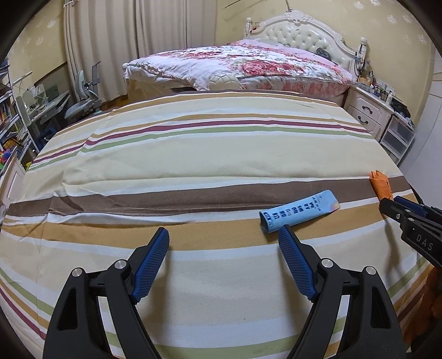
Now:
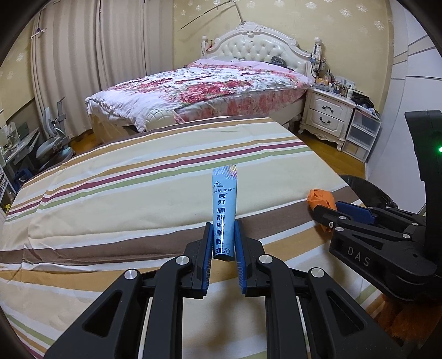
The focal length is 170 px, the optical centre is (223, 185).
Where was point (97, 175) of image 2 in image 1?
[169, 119]
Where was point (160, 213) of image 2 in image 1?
[267, 162]
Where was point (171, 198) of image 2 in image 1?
[275, 150]
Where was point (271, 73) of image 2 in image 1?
[317, 63]
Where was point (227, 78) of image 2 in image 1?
[279, 60]
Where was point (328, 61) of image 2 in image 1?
[371, 63]
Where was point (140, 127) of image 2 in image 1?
[201, 89]
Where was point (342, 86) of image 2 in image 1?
[383, 90]
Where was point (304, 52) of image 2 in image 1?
[350, 49]
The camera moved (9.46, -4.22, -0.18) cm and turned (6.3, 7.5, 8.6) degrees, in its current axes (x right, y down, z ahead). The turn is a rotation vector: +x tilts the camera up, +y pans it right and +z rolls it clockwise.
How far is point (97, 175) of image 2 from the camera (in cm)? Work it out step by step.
Same point in image 1: (169, 119)
Lens distortion: too large to triangulate
Depth by eye ≈ 23.8 cm
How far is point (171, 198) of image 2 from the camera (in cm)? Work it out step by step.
Same point in image 1: (275, 150)
Lens distortion: small
Corrected for the turn = (275, 150) rotated by (-6.3, -7.5, -8.6) degrees = (247, 164)
Disparity in x = 247 − 171 = 76 px
Pixels from centre = 247 − 223 = 24 px
Depth = (focal length × move right − pixels from centre × move ahead) / disparity = (170 × 9.46 − 24 × (-0.18)) / 76 = (1608.2 − (-4.32)) / 76 = 1612.52 / 76 = 21.2 cm
